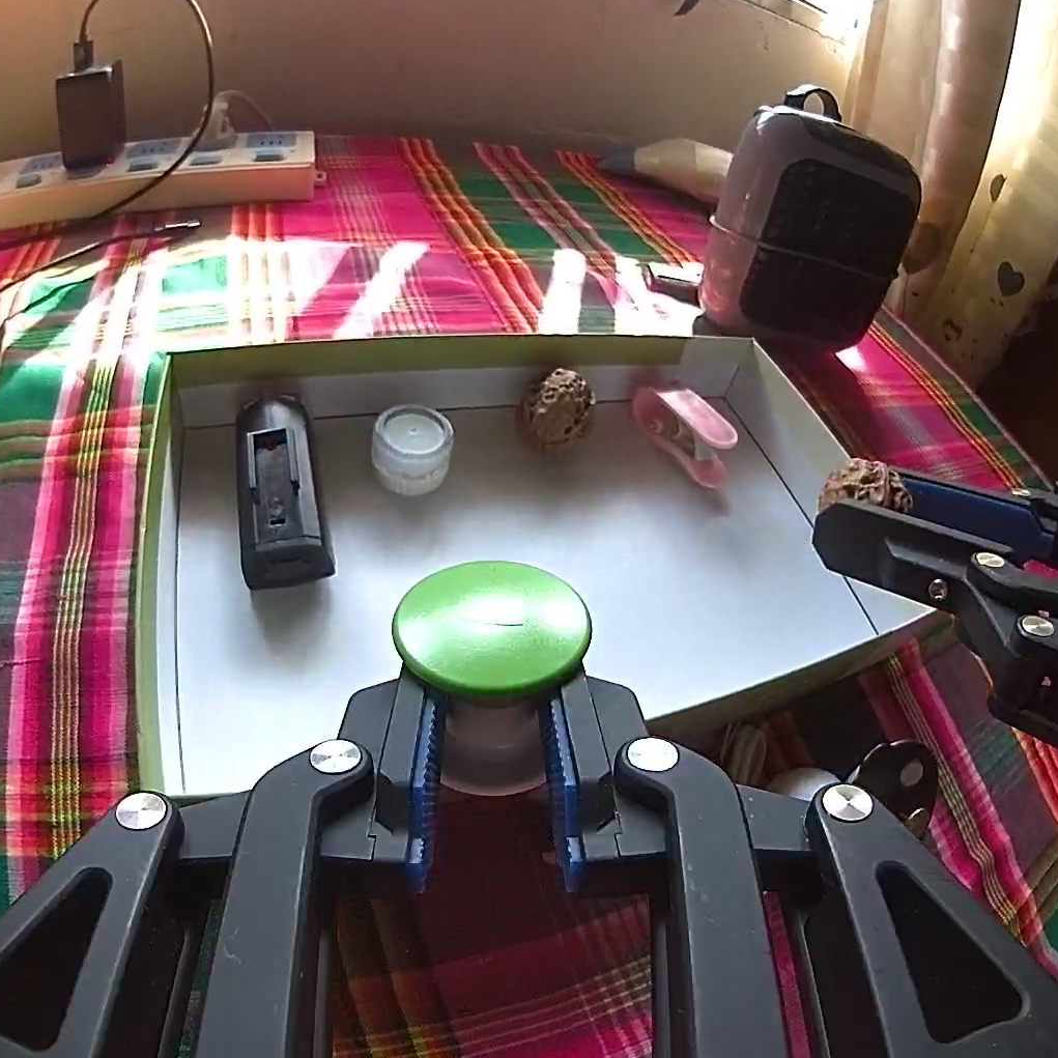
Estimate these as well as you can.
Prompt: For someone standing behind the camera and facing the same way, is the walnut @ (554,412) to their right or left of the power strip?
Response: Right.

Prompt: Which direction should a lid resting on the power strip be shifted in the image to cover the walnut instead, right or left?
Response: Right.

Prompt: If the camera's view of one object were obstructed by the other after lining them up, which would be doing the obstructing, the walnut or the power strip?
Response: The walnut.

Prompt: If the photo is trimmed a little at a time from the bottom, which of the walnut or the power strip gets cut off first?
Response: The walnut.

Prompt: Scanning the photo from top to bottom, which of the walnut or the power strip would you reach last?
Response: The walnut.

